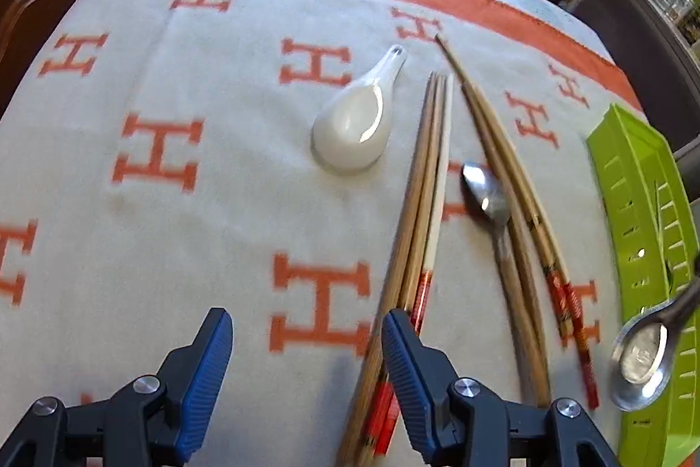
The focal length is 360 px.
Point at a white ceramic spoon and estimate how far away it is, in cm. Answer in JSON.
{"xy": [354, 124], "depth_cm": 18.3}
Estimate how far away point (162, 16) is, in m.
0.216
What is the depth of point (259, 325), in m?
0.153
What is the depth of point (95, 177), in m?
0.166
